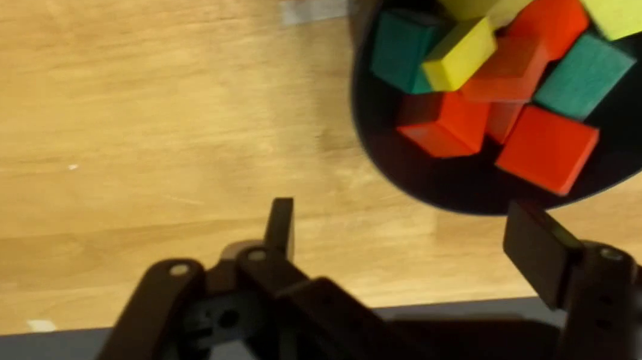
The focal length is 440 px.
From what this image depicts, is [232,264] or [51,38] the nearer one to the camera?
[232,264]

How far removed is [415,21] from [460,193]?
0.098m

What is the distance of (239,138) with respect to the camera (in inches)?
11.67

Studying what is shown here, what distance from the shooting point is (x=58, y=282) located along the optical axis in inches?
15.97

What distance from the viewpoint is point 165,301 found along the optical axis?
9.7cm

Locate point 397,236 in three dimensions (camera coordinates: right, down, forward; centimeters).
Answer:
(6.4, 4.7, 36.6)

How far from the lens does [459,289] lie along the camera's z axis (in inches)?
16.50

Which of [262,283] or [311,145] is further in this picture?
[311,145]

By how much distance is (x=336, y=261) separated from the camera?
0.388 metres

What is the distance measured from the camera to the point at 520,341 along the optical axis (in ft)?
0.290

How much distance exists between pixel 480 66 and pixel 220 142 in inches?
6.74

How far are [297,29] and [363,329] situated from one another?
19.9cm

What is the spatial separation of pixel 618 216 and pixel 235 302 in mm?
353

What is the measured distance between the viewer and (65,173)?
31.6 cm

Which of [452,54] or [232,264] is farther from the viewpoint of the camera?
[452,54]

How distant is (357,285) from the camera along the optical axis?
41.3cm

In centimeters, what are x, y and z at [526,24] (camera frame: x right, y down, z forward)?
(9.7, -7.3, 20.8)

